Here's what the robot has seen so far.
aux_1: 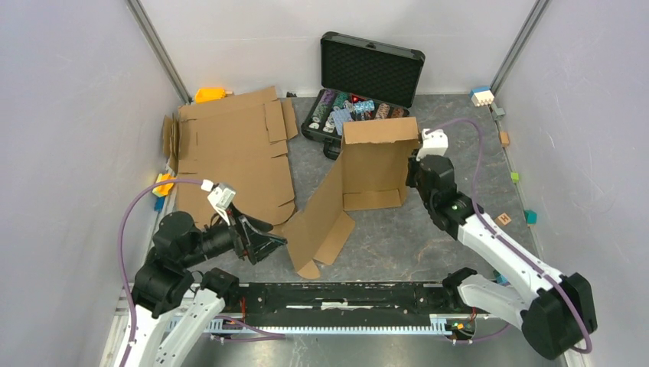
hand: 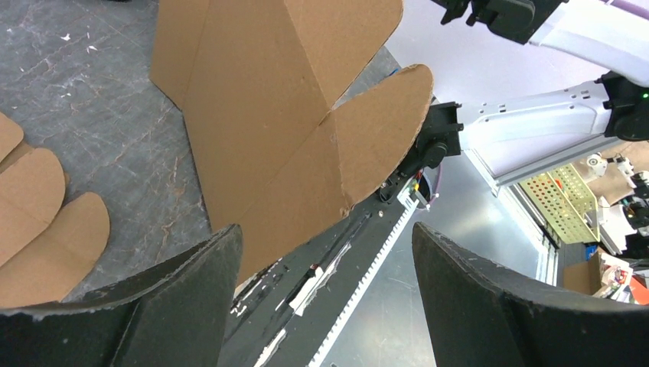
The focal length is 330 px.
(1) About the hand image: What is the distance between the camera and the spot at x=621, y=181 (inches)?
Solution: Approximately 46.0 inches.
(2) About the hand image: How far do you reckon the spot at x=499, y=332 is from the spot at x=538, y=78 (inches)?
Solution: Close to 31.4 inches.
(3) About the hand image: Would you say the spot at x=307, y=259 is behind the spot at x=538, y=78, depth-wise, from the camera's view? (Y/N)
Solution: N.
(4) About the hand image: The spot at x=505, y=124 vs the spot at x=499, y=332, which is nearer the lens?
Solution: Going with the spot at x=499, y=332.
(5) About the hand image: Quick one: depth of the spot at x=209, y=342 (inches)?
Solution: Somewhere near 4.1 inches.
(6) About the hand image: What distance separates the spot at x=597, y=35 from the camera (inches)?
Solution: About 14.3 inches.
